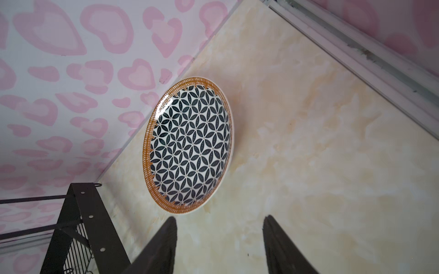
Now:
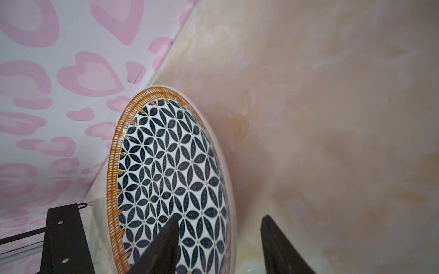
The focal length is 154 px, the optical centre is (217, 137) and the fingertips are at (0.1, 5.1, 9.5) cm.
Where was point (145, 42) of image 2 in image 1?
[177, 57]
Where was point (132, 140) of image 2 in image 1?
[164, 115]
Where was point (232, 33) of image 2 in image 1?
[233, 55]
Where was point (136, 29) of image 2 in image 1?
[173, 49]
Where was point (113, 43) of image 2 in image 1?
[157, 56]
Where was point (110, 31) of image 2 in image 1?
[158, 48]
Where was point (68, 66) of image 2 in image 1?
[127, 66]
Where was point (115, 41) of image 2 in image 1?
[159, 54]
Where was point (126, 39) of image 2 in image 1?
[166, 54]
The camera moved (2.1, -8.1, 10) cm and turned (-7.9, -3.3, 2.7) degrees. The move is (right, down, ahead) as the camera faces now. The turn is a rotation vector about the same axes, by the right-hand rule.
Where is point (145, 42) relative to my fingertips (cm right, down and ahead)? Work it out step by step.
Same point in image 1: (177, 57)
Lens distortion: small
Corrected for the turn = (177, 57) rotated by (7.9, 3.3, -2.7) degrees = (179, 31)
Disparity in x = 179 − 145 = 34 px
Pixels from centre = 179 − 217 = -38 px
Depth = (focal length × move right − pixels from centre × move ahead) / disparity = (154 × 2.1 − (-38) × 10) / 34 = (323.4 − (-380)) / 34 = 703.4 / 34 = 20.7 cm
Right of the camera ≈ -9.7 cm
Down from the camera ≈ -12.1 cm
From the fingertips = (right, down, depth) − fingertips = (-9.7, -12.1, 20.7) − (0.1, 5.1, 9.5) = (-9.8, -17.2, 11.2) cm
Between the fingers? no
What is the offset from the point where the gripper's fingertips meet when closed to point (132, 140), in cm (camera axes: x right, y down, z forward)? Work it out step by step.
Same point in image 1: (164, 115)
Lens distortion: small
Corrected for the turn = (164, 115) rotated by (7.9, 3.3, -2.7) degrees = (171, 96)
Disparity in y = 96 − 140 = -44 px
Pixels from centre = 96 − 137 = -41 px
Depth = (focal length × move down − pixels from centre × move ahead) / disparity = (154 × (-8.1) − (-41) × 10) / (-44) = (-1247.4 − (-410)) / (-44) = -837.4 / (-44) = 19.0 cm
Right of the camera = (x − centre x) × depth / focal length = (132 − 217) × 19.0 / 154 = -10.5 cm
Down from the camera = (y − centre y) × depth / focal length = (140 − 137) × 19.0 / 154 = 0.4 cm
From the fingertips = (right, down, depth) − fingertips = (-10.5, 0.4, 19.0) − (0.1, 5.1, 9.5) = (-10.6, -4.7, 9.5) cm
Between the fingers? no
